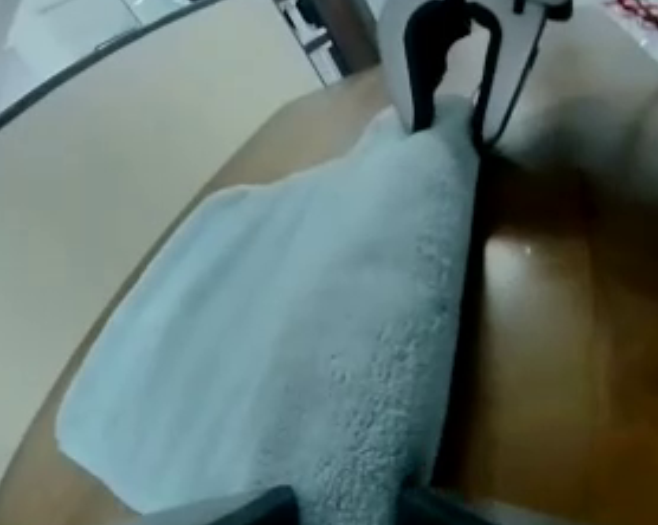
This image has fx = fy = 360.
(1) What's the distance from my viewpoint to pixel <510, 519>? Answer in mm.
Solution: Roughly 59 mm
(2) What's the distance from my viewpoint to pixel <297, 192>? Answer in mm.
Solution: Roughly 283 mm
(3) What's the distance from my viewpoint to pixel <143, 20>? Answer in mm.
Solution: Roughly 3168 mm
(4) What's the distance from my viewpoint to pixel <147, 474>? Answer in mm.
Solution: Roughly 150 mm
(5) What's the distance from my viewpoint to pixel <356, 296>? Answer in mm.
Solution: Roughly 138 mm
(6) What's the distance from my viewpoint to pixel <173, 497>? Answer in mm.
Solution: Roughly 135 mm
